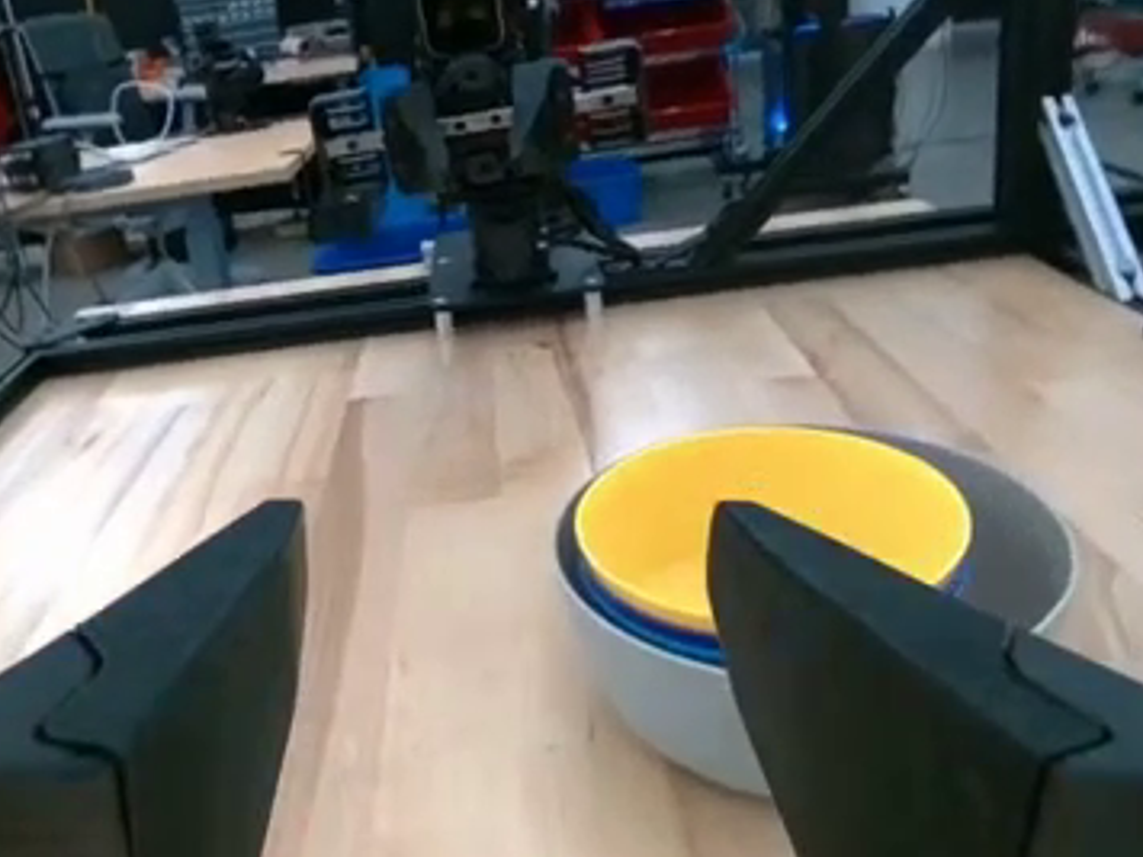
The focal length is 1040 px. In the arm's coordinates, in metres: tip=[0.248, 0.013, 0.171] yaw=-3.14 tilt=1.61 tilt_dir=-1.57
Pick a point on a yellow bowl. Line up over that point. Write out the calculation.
Yellow bowl: pixel (865, 492)
Where the gripper would land: below the picture
Offset right in the picture ~ 0.125 m
Offset up in the picture ~ 0.225 m
Picture right, in the arm's axes = (cos(yaw), sin(yaw)) = (cos(-3.14), sin(-3.14)) = (-1.000, -0.002)
Picture up, in the arm's axes = (-sin(yaw), cos(yaw)) = (0.002, -1.000)
Move = offset right * picture right + offset up * picture up = 0.125 * (-1.000, -0.002) + 0.225 * (0.002, -1.000) = (-0.125, -0.225) m
Target = tip + move = (0.248, 0.013) + (-0.125, -0.225) = (0.123, -0.212) m
Distance to move = sqrt((-0.125)**2 + (-0.225)**2) = 0.257 m
Already lined up (within 0.02 m)? 0.257 >= 0.02, so no
